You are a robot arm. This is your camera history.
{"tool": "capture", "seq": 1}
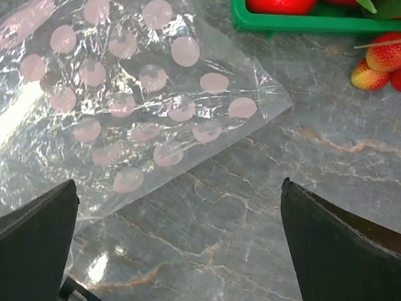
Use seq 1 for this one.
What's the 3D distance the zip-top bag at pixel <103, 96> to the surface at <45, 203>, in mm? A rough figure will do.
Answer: 231
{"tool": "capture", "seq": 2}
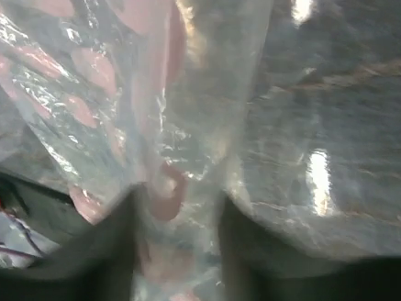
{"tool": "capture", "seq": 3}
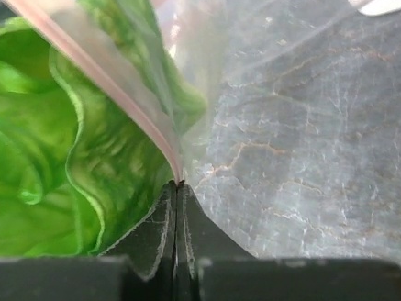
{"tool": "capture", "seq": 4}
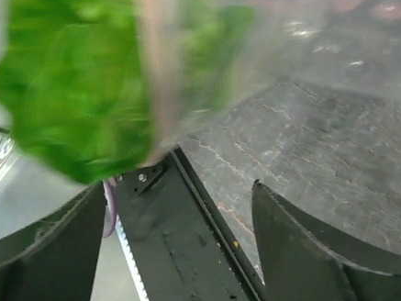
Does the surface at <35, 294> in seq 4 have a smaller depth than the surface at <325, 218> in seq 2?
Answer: Yes.
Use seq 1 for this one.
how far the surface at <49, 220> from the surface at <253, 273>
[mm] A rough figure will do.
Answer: 315
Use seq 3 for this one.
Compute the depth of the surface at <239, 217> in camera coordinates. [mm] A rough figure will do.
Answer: 430
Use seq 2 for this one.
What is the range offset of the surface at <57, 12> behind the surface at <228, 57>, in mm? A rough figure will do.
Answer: 49
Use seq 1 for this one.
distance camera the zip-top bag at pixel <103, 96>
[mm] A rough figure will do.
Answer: 332
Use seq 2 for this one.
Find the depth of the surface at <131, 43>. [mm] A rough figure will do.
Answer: 179
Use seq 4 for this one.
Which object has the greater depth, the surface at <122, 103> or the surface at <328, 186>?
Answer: surface at <328, 186>
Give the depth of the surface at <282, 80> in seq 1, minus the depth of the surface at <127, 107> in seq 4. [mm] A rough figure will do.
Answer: 242
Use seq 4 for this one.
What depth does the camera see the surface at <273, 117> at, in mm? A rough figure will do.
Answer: 410
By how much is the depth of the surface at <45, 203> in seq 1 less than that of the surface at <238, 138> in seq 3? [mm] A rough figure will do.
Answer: 352
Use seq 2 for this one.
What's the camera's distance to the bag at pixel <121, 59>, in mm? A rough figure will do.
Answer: 191
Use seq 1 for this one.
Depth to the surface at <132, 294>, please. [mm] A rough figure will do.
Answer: 370
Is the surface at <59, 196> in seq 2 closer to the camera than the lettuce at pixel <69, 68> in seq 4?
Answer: No.
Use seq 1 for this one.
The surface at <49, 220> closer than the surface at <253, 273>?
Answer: Yes.
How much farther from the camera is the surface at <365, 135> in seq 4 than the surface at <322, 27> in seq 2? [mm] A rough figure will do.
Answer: 211
